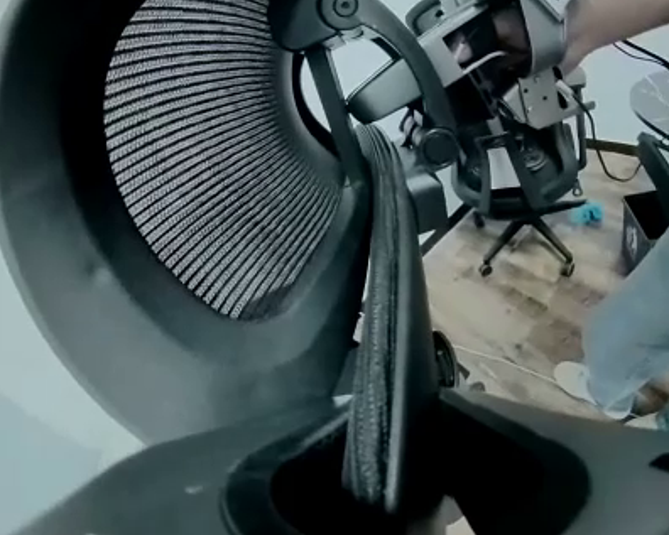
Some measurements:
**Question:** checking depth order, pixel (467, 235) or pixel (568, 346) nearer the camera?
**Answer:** pixel (568, 346)

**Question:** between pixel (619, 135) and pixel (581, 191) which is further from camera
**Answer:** pixel (619, 135)

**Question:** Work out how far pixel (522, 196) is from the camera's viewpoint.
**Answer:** 69.0 cm

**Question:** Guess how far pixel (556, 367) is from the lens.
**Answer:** 64.0 cm

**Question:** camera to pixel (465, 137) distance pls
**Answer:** 73.5 cm

